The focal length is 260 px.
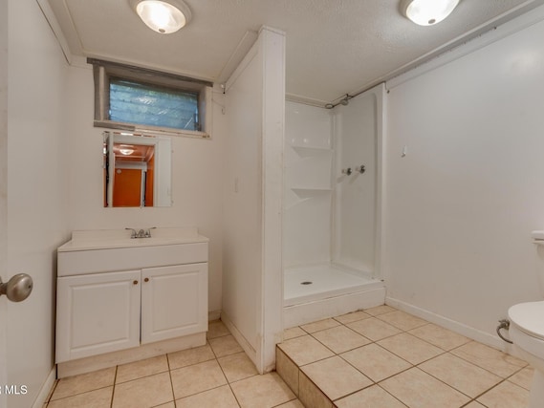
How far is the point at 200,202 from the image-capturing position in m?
2.49

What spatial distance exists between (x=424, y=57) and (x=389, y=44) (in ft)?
1.30

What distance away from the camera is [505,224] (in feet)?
5.38

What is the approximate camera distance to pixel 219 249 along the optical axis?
8.37 feet

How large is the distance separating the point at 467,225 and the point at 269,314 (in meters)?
1.55

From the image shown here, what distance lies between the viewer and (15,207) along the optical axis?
1211 millimetres

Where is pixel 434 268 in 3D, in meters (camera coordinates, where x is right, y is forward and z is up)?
(1.30, 2.04, -0.51)

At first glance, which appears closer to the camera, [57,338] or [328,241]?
[57,338]

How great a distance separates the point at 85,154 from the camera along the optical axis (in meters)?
2.12

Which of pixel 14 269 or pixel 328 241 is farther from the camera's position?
pixel 328 241

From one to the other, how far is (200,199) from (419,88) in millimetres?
2160

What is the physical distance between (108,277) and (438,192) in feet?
8.15

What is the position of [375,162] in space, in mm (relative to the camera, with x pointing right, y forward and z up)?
(1056, 2630, 420)

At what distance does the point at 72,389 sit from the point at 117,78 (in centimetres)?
225

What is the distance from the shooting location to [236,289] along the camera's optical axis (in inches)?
85.4

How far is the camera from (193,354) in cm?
197

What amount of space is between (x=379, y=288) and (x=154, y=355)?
6.38 feet

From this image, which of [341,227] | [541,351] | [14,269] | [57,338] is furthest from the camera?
[341,227]

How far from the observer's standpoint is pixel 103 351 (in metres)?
1.78

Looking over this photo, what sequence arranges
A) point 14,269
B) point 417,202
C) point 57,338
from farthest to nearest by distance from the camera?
point 417,202
point 57,338
point 14,269

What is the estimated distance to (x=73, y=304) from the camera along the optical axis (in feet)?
5.66

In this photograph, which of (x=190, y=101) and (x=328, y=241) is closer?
(x=190, y=101)

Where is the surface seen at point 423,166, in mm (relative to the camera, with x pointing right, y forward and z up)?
(1265, 2140, 312)
